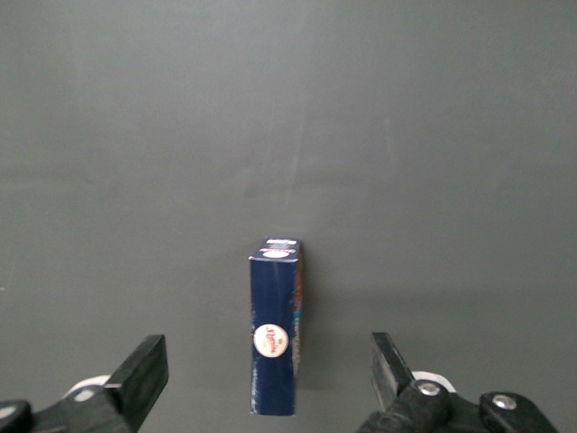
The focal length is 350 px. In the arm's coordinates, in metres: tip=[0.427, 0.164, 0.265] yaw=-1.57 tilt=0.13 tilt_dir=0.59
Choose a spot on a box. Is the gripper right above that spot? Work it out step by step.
Box: at (277, 261)
Where the gripper would land: (286, 276)
Offset right in the picture: about -0.008 m
Offset up in the picture: about 0.013 m
Picture right, in the arm's axes = (cos(yaw), sin(yaw)) = (cos(-1.57), sin(-1.57)) = (0.001, -1.000)
Picture up, in the arm's axes = (-sin(yaw), cos(yaw)) = (1.000, 0.001)
Move = offset right * picture right + offset up * picture up = -0.008 * (0.001, -1.000) + 0.013 * (1.000, 0.001) = (0.013, 0.008) m
Goal = tip + move = (0.427, 0.164) + (0.013, 0.008) = (0.440, 0.172) m
Length of the move = sqrt(0.013^2 + 0.008^2) = 0.015 m
Lined up (within 0.02 m)? 0.015 < 0.02, so yes
